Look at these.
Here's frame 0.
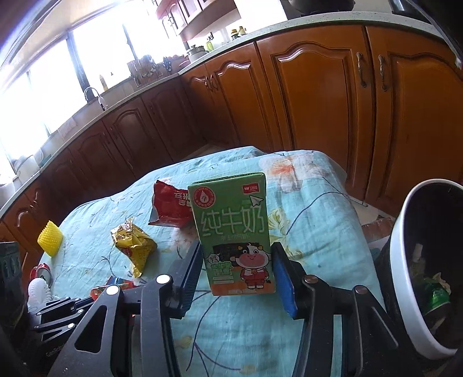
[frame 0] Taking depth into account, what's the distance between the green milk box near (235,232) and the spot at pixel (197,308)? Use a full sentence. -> Taking depth into account, the green milk box near (235,232) and the spot at pixel (197,308) are 9.6cm apart.
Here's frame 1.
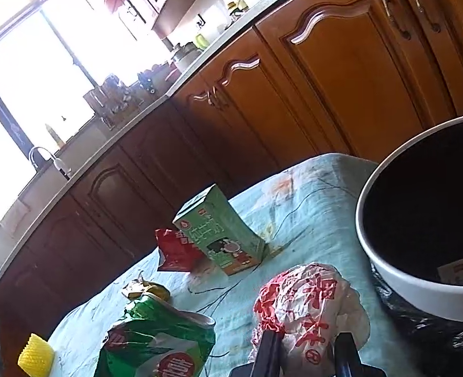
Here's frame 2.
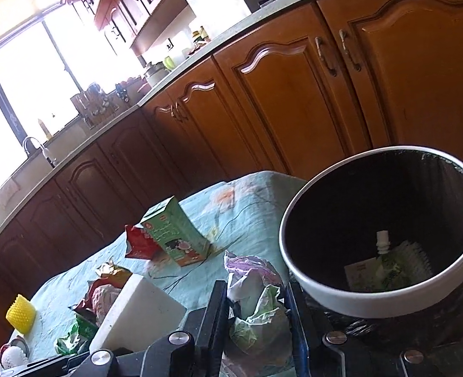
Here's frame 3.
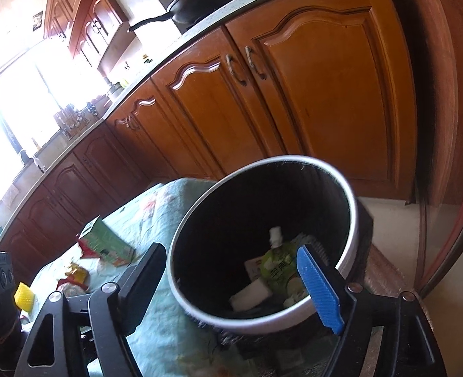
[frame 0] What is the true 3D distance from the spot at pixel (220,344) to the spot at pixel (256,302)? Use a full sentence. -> The direct distance between the spot at pixel (220,344) and the spot at pixel (256,302) works out to 4.9cm.
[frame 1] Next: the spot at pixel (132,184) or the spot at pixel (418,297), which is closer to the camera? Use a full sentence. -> Of the spot at pixel (132,184) and the spot at pixel (418,297), the camera is closer to the spot at pixel (418,297).
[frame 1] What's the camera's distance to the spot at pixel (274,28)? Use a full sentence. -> The spot at pixel (274,28) lies at roughly 82.8cm from the camera.
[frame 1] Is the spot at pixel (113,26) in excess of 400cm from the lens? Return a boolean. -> False
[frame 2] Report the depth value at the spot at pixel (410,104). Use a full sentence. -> The scene depth at the spot at pixel (410,104) is 51.3cm.
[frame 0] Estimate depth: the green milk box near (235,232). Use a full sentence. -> The green milk box near (235,232) sits 10.6cm from the camera.
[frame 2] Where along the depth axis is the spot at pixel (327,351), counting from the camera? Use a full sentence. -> As far as I can tell, the spot at pixel (327,351) is 6.6cm from the camera.
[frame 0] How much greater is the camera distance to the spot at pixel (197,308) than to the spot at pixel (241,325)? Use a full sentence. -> The depth of the spot at pixel (197,308) exceeds that of the spot at pixel (241,325) by 2.2cm.
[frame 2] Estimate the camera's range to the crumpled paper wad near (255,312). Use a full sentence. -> From where the picture was taken, the crumpled paper wad near (255,312) is about 10.0cm away.
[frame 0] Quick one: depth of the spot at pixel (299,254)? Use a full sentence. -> The range from the camera to the spot at pixel (299,254) is 15.0cm.
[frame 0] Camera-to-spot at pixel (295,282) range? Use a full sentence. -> The distance from the camera to the spot at pixel (295,282) comes out to 7.3cm.
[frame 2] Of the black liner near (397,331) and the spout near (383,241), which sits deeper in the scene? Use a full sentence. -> Of the two, the black liner near (397,331) and the spout near (383,241), the farther is the spout.
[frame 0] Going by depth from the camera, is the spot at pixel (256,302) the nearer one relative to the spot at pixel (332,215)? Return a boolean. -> True
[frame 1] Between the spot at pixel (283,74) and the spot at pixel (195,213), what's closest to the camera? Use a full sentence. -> Out of the spot at pixel (283,74) and the spot at pixel (195,213), closest to the camera is the spot at pixel (195,213).
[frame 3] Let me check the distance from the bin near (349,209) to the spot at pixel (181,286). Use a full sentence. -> The straight-line distance between the bin near (349,209) and the spot at pixel (181,286) is 17.6cm.
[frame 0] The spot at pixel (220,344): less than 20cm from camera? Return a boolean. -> True
